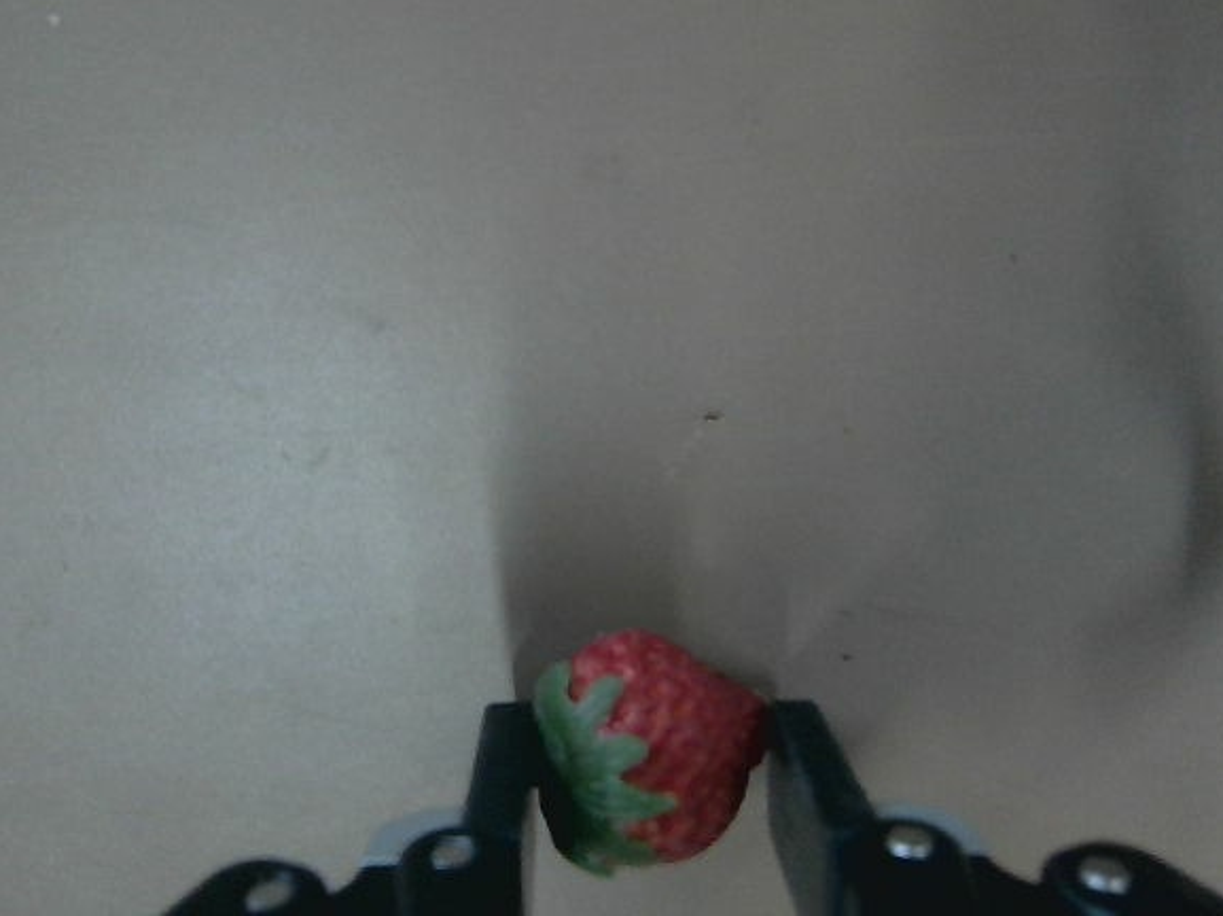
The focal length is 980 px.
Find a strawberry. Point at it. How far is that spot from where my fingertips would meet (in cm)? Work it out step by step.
Where the fingertips would meet: at (650, 764), depth ~ 16.0 cm
Strawberry: at (664, 732), depth ~ 13.6 cm
Forward = object depth - fingertip depth = 13.6 - 16.0 = -2.4 cm
Right of the fingertips ~ 0.0 cm
Down from the fingertips ~ -1.3 cm
Distance = sqrt(forward**2 + right**2 + down**2) = sqrt((-2.4)**2 + 0.0**2 + (-1.3)**2) = 2.7 cm
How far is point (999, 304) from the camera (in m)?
0.14
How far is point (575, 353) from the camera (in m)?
0.14
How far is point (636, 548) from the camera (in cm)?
15.2
